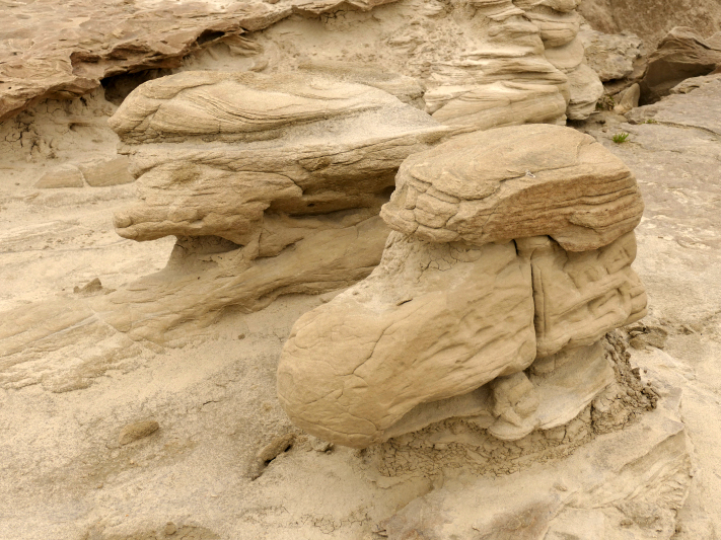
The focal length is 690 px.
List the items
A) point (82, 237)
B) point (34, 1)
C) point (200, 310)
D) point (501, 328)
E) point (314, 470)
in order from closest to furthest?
point (501, 328) < point (314, 470) < point (200, 310) < point (82, 237) < point (34, 1)

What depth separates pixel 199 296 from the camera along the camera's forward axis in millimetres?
4628

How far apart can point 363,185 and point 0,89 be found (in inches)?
152

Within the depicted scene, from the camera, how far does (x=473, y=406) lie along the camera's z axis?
336 centimetres

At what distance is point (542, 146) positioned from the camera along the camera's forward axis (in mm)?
3167

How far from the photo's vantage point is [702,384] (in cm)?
441

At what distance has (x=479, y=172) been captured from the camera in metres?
3.02

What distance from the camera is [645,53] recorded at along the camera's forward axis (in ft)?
31.8

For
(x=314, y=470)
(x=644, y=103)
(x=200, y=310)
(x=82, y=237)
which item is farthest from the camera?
(x=644, y=103)

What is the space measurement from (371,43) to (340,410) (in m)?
5.15

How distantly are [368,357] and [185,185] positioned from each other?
1.95m

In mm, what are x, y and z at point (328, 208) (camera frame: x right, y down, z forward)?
(-228, -436, 4857)

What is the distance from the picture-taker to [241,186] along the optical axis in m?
4.32

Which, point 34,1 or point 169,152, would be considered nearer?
point 169,152

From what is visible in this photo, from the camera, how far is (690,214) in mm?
6404

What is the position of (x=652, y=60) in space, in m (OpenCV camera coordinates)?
(4.22, -3.03, 9.85)

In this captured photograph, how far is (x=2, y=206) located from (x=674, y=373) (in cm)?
586

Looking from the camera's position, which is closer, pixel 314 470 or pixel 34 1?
pixel 314 470

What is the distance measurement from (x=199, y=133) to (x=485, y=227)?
2.17 meters

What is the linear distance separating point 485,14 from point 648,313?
3.53 metres

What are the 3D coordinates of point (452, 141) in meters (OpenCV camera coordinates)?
(0.48, -0.66, 3.53)

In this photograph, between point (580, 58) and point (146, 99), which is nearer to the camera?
point (146, 99)

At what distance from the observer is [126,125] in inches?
171
